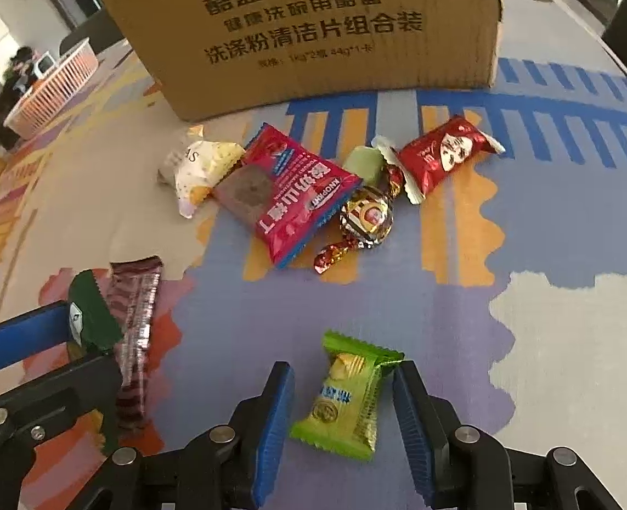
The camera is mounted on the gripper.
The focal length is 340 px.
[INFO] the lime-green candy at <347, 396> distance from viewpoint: 11 centimetres
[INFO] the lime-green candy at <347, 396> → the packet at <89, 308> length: 10 centimetres
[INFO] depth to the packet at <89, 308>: 11 centimetres
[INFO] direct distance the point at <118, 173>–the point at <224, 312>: 19 centimetres
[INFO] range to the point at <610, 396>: 9 centimetres
